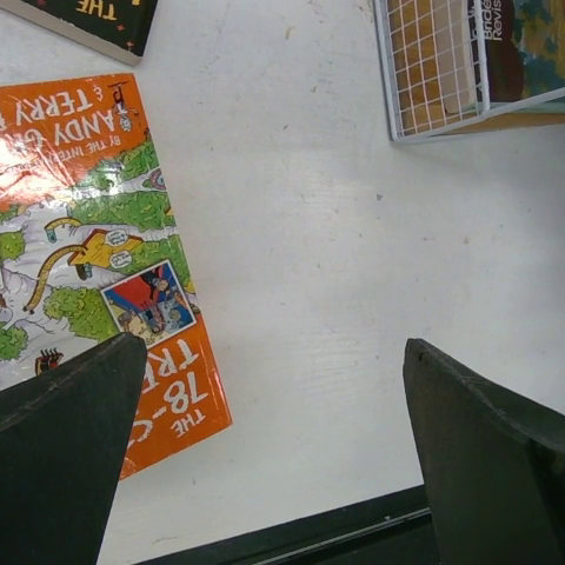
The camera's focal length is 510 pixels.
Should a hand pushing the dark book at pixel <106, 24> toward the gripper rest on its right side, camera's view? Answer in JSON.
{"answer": "no"}
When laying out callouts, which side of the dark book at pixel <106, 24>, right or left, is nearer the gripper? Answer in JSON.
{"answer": "right"}
